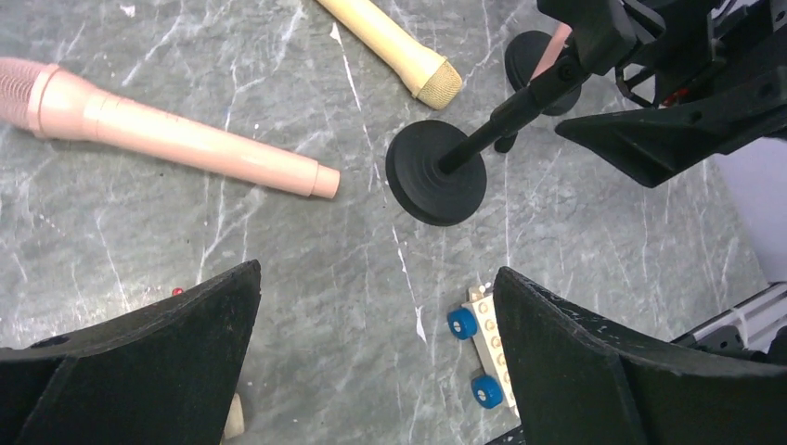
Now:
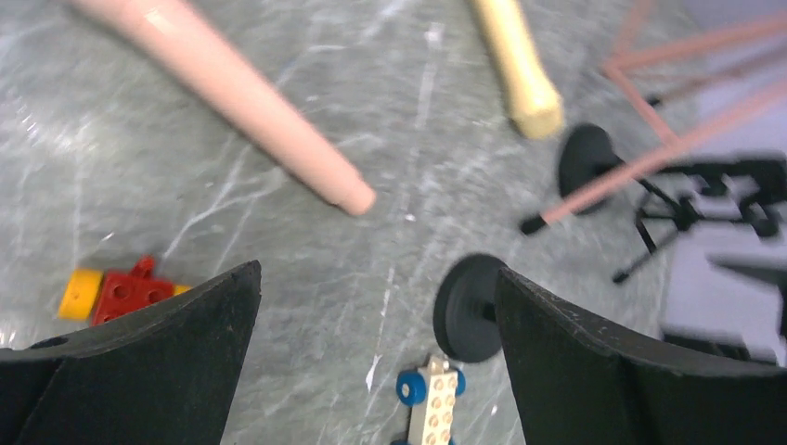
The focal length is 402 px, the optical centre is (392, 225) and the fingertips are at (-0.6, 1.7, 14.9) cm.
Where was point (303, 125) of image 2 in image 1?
[256, 146]
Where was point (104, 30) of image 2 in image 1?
[84, 147]
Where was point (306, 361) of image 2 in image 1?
[353, 333]
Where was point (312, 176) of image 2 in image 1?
[280, 182]
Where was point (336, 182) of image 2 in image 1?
[300, 177]
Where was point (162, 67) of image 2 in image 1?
[132, 152]
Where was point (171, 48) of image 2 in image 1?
[127, 133]
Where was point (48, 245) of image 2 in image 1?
[106, 311]
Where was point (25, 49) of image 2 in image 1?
[39, 184]
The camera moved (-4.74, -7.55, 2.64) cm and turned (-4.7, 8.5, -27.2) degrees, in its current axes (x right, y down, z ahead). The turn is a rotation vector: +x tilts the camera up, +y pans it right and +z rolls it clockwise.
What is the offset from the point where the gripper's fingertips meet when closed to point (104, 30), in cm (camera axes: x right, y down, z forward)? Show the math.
In image 1: (84, 147)
Lens distortion: small
With the camera's turn undone = (84, 147) rotated by (4.7, -8.5, 27.2) degrees = (59, -71)
Shift in y = -71 - 30 = -101 px
Pixels from centre = -71 - 225 = -296 px
Depth = (focal length · move down - pixels from centre · move ahead) / shift = (402 · (-7.55) - (-296) · 2.64) / (-101) = (-3035.1 - (-781.44)) / (-101) = -2253.66 / (-101) = 22.3 cm
Right of the camera ≈ -16.2 cm
Down from the camera ≈ -11.0 cm
From the fingertips = (right, down, depth) - fingertips = (-16.2, -11.0, 22.3) - (-0.6, 1.7, 14.9) = (-15.6, -12.7, 7.4) cm
Between the fingers? no
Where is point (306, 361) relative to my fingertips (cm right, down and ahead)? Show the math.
In image 1: (353, 333)
Lens distortion: small
With the camera's turn undone = (353, 333) rotated by (4.7, -8.5, 27.2) degrees = (256, 258)
Shift in y = 258 - 361 = -103 px
Pixels from centre = 258 - 225 = 33 px
Depth = (focal length · move down - pixels from centre · move ahead) / shift = (402 · (-7.55) - 33 · 2.64) / (-103) = (-3035.1 - 87.12) / (-103) = -3122.22 / (-103) = 30.3 cm
Right of the camera = (x - centre x) · depth / focal length = (306 - 392) · 30.3 / 402 = -6.5 cm
Down from the camera = (y - centre y) · depth / focal length = (361 - 225) · 30.3 / 402 = 10.3 cm
From the fingertips = (right, down, depth) - fingertips = (-6.5, 10.3, 30.3) - (-0.6, 1.7, 14.9) = (-5.9, 8.6, 15.4) cm
Between the fingers? no
